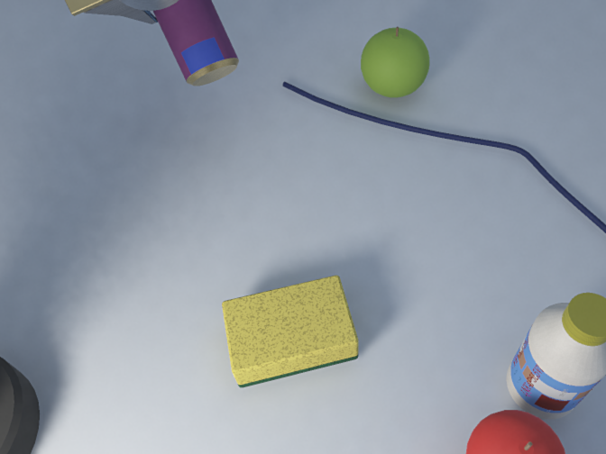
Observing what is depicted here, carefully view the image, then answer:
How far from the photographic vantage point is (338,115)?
24.26 inches

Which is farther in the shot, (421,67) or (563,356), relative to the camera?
(421,67)

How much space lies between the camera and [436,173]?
558mm

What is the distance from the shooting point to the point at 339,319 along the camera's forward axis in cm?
43.8

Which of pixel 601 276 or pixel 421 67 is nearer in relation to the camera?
pixel 601 276

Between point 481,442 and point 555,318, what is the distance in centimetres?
9.4

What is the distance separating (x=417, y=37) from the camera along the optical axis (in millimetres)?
588

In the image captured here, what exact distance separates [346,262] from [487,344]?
138 millimetres

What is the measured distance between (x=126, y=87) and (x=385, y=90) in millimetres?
298

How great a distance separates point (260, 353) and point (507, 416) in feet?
0.588

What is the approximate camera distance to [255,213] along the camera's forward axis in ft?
1.788

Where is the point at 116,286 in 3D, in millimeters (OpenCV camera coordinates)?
(-163, 52, 509)

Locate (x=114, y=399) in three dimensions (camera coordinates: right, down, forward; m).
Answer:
(-0.145, 0.133, 0.449)

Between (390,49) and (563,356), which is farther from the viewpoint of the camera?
(390,49)

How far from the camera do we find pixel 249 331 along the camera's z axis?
1.437ft

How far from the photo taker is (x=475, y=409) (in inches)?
16.53

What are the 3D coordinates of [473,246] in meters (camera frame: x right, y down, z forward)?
(0.154, 0.018, 0.505)

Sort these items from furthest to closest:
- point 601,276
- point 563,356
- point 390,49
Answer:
point 390,49
point 601,276
point 563,356

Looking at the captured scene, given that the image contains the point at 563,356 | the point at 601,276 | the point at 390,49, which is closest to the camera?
the point at 563,356

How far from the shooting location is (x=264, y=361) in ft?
1.386

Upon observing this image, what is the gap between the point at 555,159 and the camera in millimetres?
557

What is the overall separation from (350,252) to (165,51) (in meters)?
0.369

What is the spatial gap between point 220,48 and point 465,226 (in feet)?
0.906
